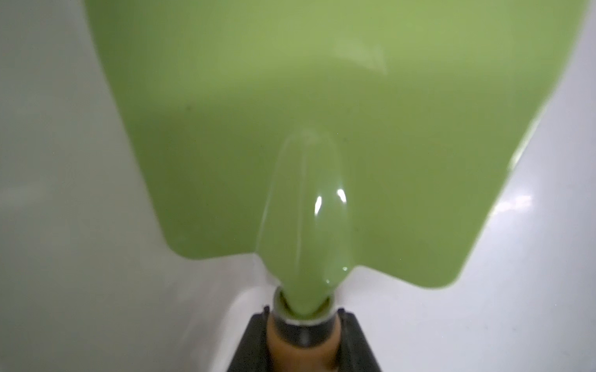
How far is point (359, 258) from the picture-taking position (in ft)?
0.31

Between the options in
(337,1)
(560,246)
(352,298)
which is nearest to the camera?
(337,1)

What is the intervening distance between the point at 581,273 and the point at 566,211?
0.02m

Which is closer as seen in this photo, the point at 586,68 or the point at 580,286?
the point at 586,68

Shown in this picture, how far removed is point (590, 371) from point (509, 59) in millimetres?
113

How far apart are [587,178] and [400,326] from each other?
0.07 m

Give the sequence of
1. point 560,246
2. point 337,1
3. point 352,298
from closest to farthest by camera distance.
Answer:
point 337,1, point 560,246, point 352,298

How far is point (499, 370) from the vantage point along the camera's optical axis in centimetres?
10.3

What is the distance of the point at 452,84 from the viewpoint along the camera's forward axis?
0.06 metres

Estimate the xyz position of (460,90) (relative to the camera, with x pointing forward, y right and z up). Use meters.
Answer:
(0.065, 0.040, 0.022)

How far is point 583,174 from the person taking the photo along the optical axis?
69mm

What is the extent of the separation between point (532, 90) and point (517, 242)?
0.141 feet

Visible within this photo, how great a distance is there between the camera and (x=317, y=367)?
0.237 feet

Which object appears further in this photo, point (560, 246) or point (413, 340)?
point (413, 340)

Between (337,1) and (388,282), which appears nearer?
(337,1)

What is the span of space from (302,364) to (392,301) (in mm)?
45

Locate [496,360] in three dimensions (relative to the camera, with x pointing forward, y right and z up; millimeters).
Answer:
(101, 76, -62)

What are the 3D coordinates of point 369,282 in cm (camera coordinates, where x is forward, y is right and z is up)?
(9.8, 2.7, -3.4)

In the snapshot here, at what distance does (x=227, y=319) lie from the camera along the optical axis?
103 mm

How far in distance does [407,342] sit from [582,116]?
9.0cm

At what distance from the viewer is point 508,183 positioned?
0.242 feet

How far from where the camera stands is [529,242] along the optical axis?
0.263 feet

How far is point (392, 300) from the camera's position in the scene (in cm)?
10.0
